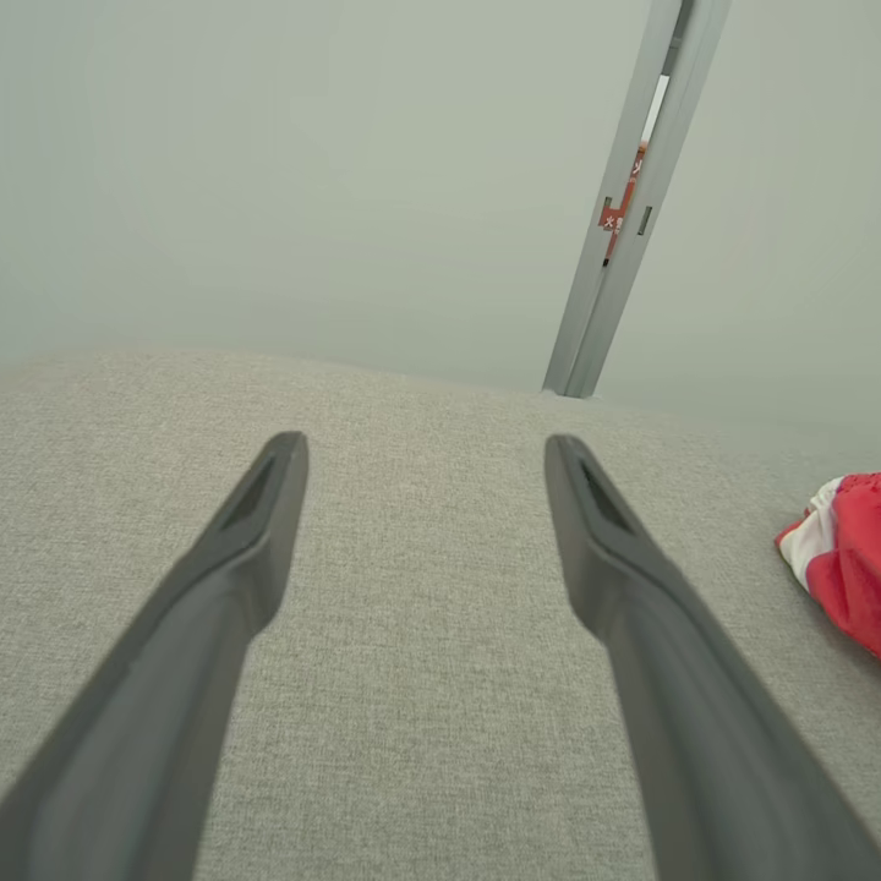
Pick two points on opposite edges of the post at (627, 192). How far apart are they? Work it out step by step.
Actual size ≈ 8.0 cm
Edge pixels: (600, 185), (662, 202)
Size in the image = √((662 − 600)² + (202 − 185)²) = 64 px
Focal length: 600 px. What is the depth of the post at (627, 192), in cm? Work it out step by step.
Depth = focal length × actual size / size in the image = 600 × 8.0 / 64 = 75.0 cm
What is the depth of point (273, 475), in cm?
9.4
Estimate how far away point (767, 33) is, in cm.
62.9
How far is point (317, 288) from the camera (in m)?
0.775
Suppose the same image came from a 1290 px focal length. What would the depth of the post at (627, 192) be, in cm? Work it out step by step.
Depth = focal length × actual size / size in the image = 1290 × 8.0 / 64 = 161.2 cm
